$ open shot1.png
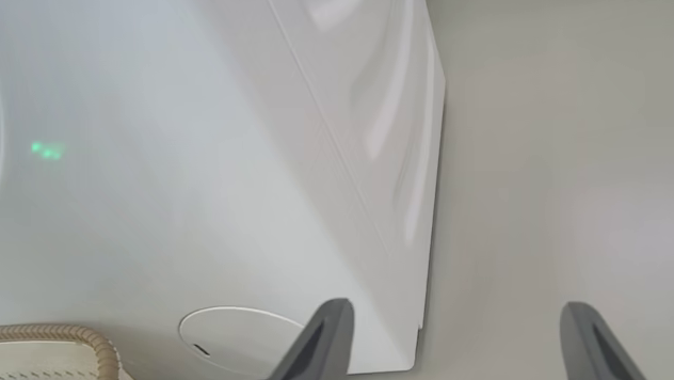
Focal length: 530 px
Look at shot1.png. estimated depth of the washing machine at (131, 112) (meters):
0.25
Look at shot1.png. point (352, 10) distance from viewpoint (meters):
0.36
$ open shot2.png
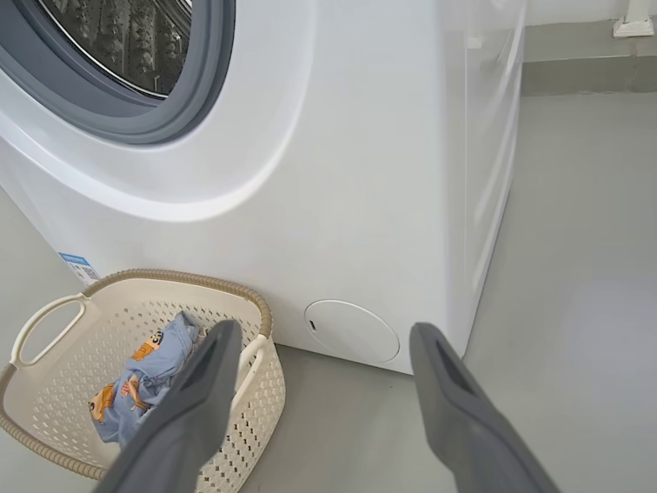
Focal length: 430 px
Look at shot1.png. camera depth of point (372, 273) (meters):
0.34
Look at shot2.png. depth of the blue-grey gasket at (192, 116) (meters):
0.35
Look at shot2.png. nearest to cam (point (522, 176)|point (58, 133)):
point (58, 133)
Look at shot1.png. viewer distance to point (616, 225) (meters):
0.44
